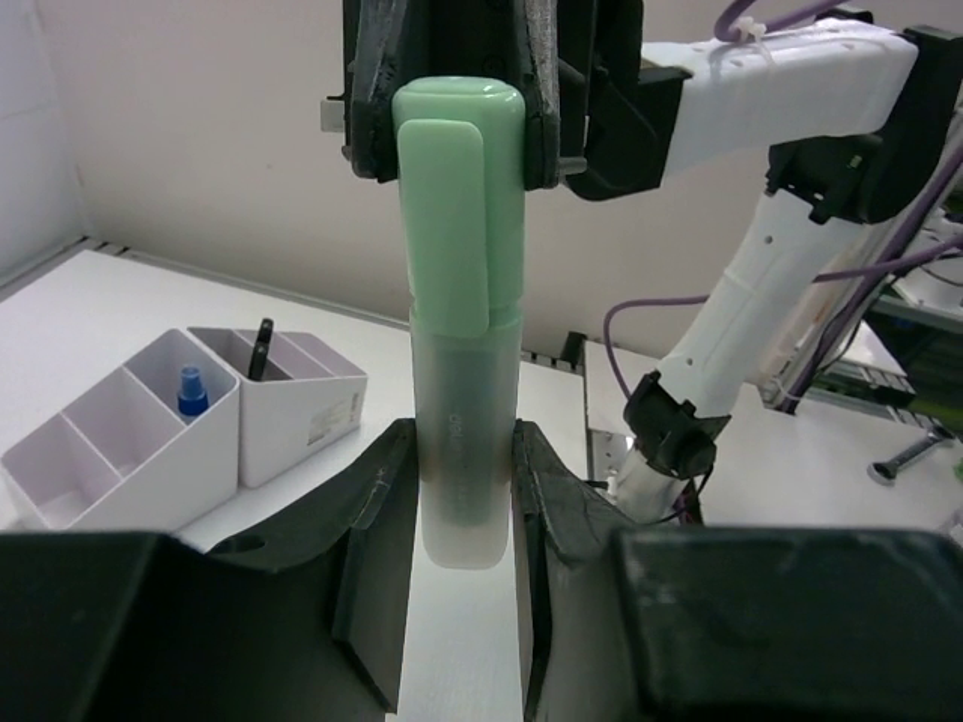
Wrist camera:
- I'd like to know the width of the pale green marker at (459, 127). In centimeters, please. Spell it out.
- two centimetres
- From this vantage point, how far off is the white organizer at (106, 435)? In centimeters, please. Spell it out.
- forty-seven centimetres
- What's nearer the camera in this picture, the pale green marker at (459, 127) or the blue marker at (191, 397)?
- the pale green marker
